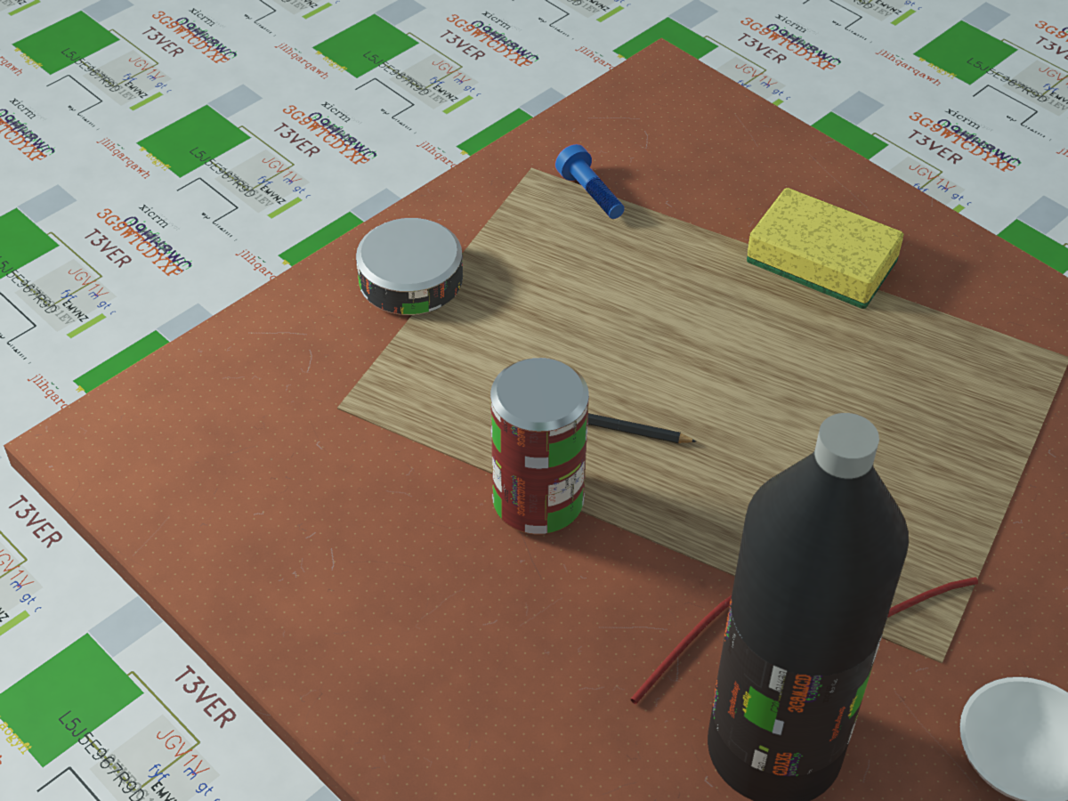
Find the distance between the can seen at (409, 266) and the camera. 1.28 metres.
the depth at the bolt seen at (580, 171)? 1.38 metres.
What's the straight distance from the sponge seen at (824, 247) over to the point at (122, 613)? 1.23 metres.
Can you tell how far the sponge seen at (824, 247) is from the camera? 1.30 metres.
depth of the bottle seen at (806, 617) 0.86 metres.
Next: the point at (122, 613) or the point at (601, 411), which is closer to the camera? The point at (601, 411).
